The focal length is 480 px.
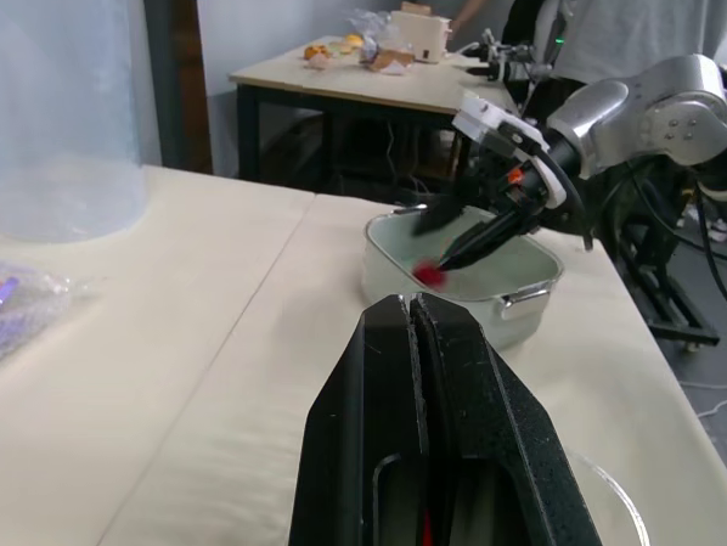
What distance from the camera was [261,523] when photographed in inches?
10.46

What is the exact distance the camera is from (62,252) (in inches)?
19.22

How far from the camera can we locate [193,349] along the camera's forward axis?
385 millimetres

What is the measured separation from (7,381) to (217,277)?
0.190 metres

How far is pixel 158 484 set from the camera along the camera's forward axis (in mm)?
281

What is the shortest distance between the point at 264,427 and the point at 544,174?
26.3 cm

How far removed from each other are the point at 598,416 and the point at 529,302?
104 mm

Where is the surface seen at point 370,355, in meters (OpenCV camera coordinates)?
(0.001, 0.012, 0.071)

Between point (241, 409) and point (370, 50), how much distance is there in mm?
1434

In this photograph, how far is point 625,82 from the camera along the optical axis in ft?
1.223

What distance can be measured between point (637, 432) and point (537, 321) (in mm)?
108

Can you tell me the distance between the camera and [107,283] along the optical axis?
44.6cm

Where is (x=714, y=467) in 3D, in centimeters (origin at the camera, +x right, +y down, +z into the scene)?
(24.9, 13.8, 33.8)

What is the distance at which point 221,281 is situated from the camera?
0.471 meters

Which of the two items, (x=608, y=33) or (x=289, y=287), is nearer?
(x=289, y=287)

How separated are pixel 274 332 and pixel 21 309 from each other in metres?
0.194

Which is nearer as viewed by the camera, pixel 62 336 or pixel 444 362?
pixel 444 362

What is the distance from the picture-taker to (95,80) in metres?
0.483

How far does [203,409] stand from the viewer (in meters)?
0.334

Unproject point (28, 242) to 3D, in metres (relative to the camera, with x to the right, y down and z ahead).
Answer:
(-0.349, -0.032, 0.497)

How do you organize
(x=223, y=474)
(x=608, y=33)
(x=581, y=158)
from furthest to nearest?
1. (x=608, y=33)
2. (x=581, y=158)
3. (x=223, y=474)

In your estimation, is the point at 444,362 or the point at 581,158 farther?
the point at 581,158

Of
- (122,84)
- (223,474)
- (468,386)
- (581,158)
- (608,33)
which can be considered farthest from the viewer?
(608,33)
